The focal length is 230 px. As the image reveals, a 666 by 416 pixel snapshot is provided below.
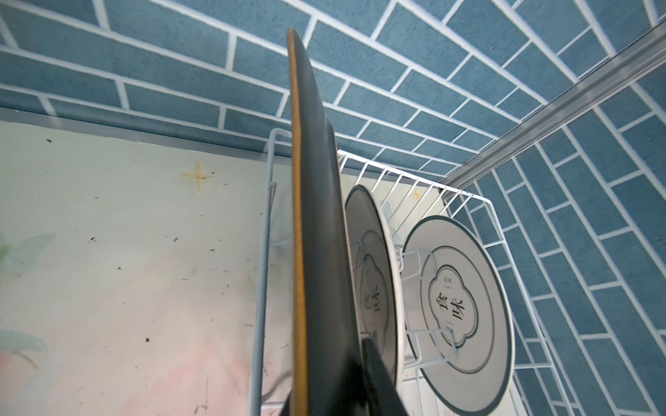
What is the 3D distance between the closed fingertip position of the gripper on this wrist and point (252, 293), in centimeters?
18.3

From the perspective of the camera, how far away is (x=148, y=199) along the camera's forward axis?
0.787 ft

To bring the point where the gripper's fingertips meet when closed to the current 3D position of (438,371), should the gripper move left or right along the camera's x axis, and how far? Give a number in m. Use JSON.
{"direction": "right", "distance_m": 0.109}

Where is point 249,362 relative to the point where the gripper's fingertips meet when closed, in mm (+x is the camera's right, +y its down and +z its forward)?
(-84, 79, 130)

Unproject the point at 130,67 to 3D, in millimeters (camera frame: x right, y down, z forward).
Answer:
(-196, -133, 221)

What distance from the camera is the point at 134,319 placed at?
7.79 inches

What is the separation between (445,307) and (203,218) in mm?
280

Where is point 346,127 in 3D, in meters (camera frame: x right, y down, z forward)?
(0.012, -0.125, 0.346)

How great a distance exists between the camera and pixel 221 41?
0.218 m

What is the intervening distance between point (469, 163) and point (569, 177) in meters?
0.163

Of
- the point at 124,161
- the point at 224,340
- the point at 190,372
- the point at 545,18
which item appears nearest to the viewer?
the point at 190,372

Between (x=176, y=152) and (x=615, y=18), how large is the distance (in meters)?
0.545

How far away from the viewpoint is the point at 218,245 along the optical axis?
254 mm

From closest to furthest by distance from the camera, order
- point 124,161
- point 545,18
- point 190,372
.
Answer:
1. point 190,372
2. point 124,161
3. point 545,18

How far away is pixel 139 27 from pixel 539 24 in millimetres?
406

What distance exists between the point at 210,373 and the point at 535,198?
554 mm

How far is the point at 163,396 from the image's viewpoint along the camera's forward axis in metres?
0.188

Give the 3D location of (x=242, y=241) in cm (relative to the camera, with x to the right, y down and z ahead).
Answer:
(-11.0, 2.6, 26.8)

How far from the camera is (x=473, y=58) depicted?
0.946 ft

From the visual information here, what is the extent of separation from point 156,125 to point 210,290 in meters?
0.198

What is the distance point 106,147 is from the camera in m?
0.240

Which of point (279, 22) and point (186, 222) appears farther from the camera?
point (186, 222)

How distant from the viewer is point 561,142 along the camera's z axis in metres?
0.407

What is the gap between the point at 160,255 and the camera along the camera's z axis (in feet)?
0.738

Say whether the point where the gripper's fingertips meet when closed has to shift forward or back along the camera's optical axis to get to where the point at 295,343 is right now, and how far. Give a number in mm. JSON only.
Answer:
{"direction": "back", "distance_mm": 45}

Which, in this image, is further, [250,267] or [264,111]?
[264,111]

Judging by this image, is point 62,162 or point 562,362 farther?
point 562,362
